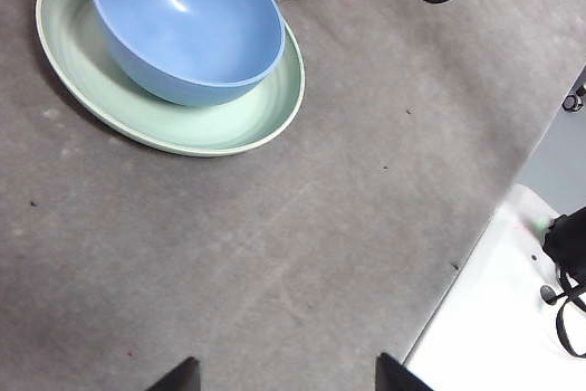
Give the lateral move that would center the gripper on the bowl at x=189, y=37. (in inches)
3 inches to the left
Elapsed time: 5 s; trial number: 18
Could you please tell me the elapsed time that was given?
The elapsed time given is 5 seconds.
In the hand cam, gripper up or down to aim squarely at the bowl at x=189, y=37?
up
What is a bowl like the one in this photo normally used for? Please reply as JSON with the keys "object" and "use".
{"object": "bowl", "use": "holding or serving food"}
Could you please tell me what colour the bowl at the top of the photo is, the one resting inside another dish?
The bowl is blue.
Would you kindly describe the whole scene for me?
The photo looks down on a grey-brown surface with a few small dark specks on it, and stacked dishware sits near the upper left. A white surface with a black object and a cable or strap is at the lower right. Two dark gripper tips show at the bottom edge.
Would moving the gripper 20 inches in its pointing direction leave it still before the bowl at x=189, y=37? Write 1 for yes and 0 for no.
0
